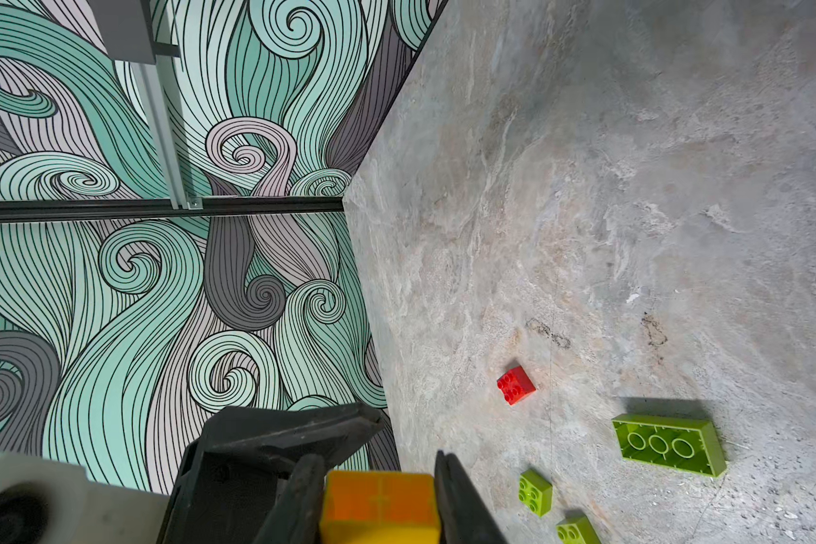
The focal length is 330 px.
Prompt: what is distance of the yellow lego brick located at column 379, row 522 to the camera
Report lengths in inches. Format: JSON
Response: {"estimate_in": 3}

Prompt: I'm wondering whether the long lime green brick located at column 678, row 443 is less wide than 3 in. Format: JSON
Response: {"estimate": true}

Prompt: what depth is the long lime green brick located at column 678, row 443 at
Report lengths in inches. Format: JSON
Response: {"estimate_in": 10}

